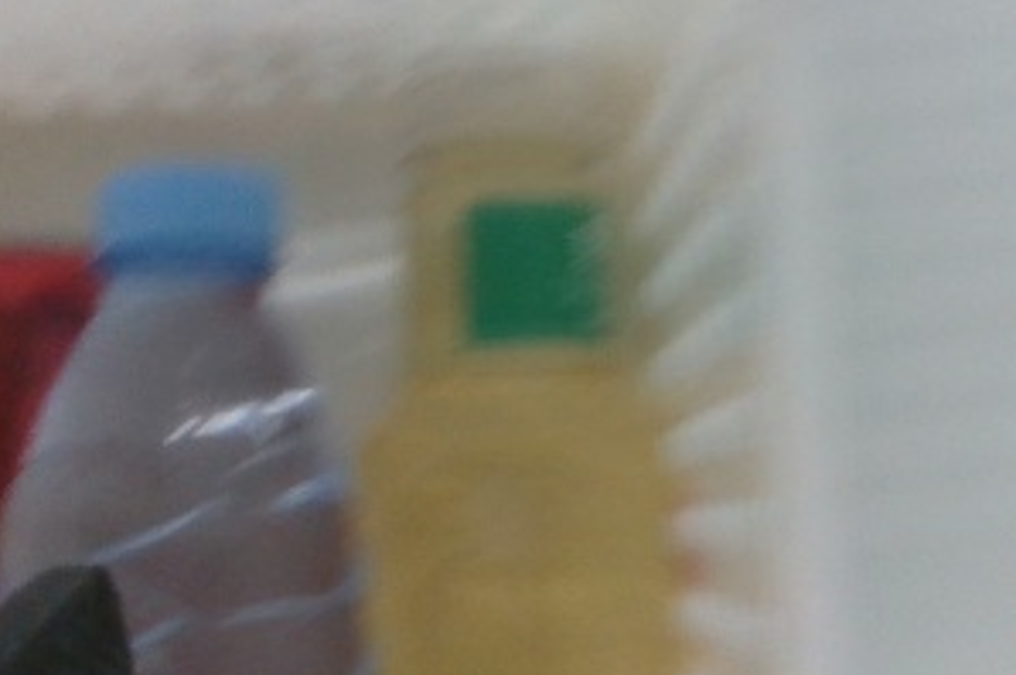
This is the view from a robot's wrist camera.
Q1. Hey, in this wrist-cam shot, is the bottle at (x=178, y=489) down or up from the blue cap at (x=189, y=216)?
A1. down

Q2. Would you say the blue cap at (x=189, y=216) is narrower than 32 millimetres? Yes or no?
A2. Yes.

